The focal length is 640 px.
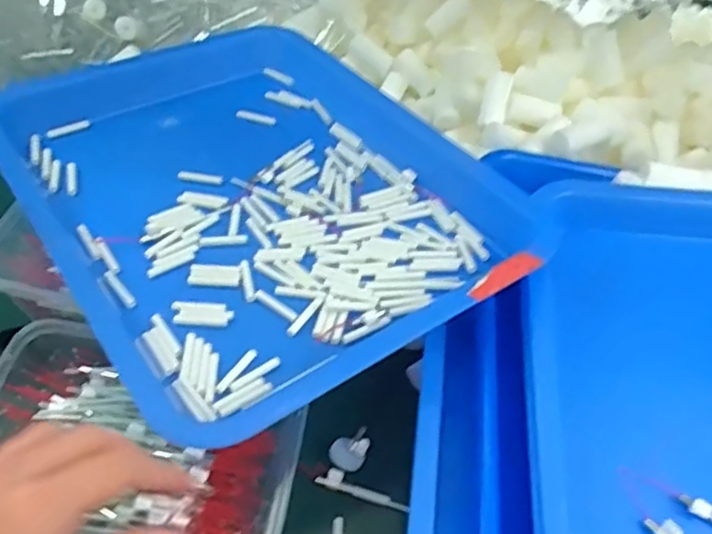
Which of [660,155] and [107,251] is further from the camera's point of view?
[660,155]

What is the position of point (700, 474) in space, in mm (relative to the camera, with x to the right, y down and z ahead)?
(196, 119, 372)

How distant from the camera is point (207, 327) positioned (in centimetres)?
35.7

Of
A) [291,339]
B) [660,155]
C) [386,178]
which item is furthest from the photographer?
[660,155]

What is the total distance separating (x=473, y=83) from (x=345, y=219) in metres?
0.178

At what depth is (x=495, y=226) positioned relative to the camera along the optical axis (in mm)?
422

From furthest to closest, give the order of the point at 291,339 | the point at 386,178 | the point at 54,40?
the point at 54,40 > the point at 386,178 > the point at 291,339

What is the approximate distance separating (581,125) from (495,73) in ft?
0.258

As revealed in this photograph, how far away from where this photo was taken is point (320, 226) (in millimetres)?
420

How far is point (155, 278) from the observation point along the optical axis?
0.379m

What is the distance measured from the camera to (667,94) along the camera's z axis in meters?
0.523

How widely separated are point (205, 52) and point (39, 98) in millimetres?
135

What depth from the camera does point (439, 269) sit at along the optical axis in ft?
1.309

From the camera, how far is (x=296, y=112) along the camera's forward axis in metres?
0.512

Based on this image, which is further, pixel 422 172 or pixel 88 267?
pixel 422 172

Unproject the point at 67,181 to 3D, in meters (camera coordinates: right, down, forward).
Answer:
(-0.195, -0.058, 0.427)

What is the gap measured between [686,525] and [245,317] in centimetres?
25.8

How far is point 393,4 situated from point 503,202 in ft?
0.856

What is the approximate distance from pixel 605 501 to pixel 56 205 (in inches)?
14.62

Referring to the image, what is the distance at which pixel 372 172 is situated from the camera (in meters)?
0.465

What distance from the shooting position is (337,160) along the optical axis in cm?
46.8

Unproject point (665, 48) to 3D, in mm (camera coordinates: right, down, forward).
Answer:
(238, -167, 531)

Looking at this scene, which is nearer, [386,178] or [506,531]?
[506,531]
